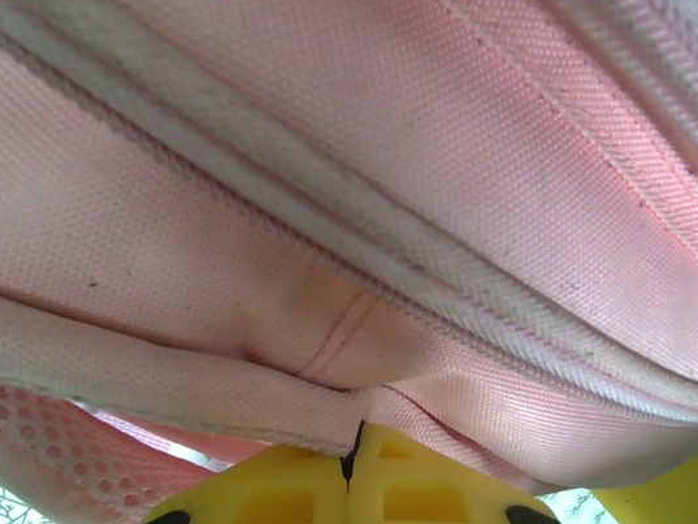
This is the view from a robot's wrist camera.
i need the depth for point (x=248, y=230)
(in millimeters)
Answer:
approximately 70 millimetres
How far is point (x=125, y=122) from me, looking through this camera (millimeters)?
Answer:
approximately 59 millimetres
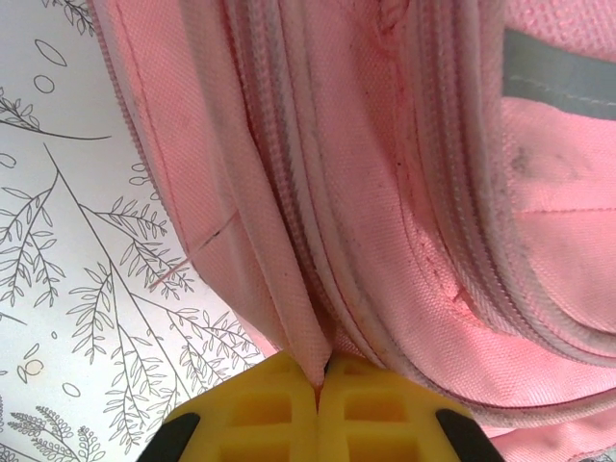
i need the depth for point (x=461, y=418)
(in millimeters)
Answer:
approximately 61 millimetres
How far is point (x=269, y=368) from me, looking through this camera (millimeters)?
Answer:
approximately 80 millimetres
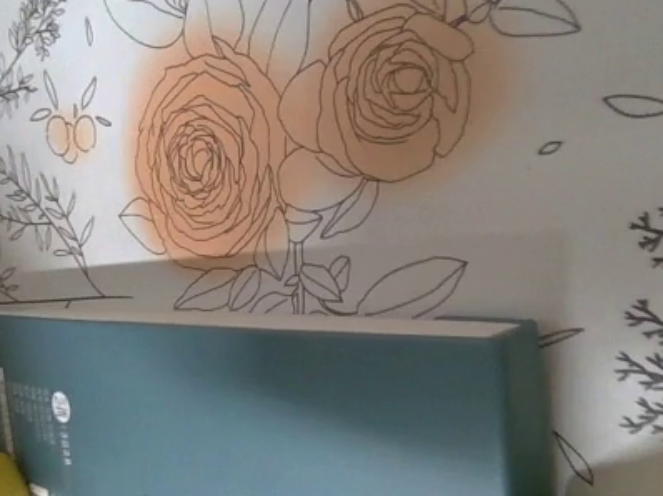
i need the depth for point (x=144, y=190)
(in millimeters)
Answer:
approximately 135 millimetres
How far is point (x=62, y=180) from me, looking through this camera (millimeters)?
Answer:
approximately 152 millimetres
